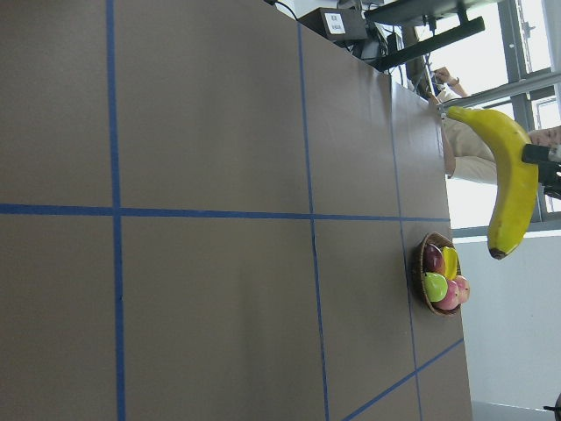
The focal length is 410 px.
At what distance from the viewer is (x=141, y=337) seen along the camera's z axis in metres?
0.49

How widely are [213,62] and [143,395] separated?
0.48m

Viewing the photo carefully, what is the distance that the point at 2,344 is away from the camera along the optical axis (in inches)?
14.99

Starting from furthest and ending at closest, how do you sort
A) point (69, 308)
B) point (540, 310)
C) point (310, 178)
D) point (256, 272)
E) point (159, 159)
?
1. point (540, 310)
2. point (310, 178)
3. point (256, 272)
4. point (159, 159)
5. point (69, 308)

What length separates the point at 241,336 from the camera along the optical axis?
0.61 m

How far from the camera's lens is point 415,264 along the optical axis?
3.613 ft

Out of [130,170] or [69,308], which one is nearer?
[69,308]

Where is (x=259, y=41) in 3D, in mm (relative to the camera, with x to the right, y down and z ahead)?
(-38, -302, 721)

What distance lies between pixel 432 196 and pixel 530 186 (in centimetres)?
84.6

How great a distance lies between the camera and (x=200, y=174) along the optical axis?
23.08 inches

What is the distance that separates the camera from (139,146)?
0.52 metres

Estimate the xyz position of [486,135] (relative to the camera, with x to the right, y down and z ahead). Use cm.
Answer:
(25.3, -9.4, 50.0)

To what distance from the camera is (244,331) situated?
0.61 meters

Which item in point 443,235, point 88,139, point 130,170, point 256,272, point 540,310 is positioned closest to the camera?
point 88,139

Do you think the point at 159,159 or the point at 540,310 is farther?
the point at 540,310

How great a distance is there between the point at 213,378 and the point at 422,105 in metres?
1.09

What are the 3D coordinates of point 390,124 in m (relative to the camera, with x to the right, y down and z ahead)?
(0.299, -0.239, 1.105)

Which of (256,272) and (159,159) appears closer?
(159,159)

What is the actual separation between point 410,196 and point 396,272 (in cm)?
24.3

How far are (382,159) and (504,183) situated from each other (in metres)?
0.58

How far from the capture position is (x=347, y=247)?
2.834 ft

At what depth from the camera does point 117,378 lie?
1.505 ft

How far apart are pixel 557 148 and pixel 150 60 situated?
19.88 inches
